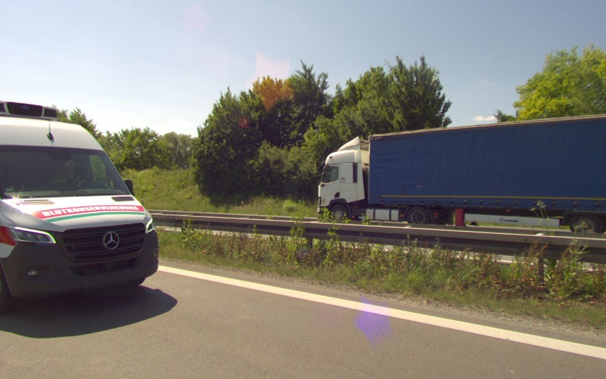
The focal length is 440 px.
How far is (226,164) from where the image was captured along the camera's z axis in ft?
137

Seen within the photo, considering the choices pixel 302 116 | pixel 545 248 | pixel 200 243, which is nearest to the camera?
pixel 545 248

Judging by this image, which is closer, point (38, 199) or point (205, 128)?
point (38, 199)

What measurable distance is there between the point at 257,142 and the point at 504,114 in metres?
21.9

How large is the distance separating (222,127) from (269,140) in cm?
518

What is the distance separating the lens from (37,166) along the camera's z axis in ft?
27.5

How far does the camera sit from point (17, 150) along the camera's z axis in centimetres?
828

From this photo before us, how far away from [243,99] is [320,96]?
9.08 metres

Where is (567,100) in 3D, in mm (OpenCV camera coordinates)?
(16853, -5575, 29717)

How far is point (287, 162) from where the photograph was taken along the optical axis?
38.2 metres

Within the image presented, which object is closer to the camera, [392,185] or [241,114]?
[392,185]

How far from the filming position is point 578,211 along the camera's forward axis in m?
15.8

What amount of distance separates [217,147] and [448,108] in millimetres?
20807

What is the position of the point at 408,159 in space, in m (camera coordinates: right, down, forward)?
(4.40, -1.20, 18.93)

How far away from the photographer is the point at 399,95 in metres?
31.5

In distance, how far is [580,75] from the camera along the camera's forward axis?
91.5 feet

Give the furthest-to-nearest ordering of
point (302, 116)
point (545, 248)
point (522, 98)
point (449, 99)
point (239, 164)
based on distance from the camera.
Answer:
point (302, 116) → point (239, 164) → point (522, 98) → point (449, 99) → point (545, 248)

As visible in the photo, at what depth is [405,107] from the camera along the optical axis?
31.8m

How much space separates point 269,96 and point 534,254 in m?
43.0

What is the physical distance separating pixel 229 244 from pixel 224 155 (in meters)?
32.3

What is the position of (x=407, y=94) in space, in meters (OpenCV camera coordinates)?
(7.29, -6.49, 31.57)

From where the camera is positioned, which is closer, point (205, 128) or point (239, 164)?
point (239, 164)

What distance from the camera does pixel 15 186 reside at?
8318mm
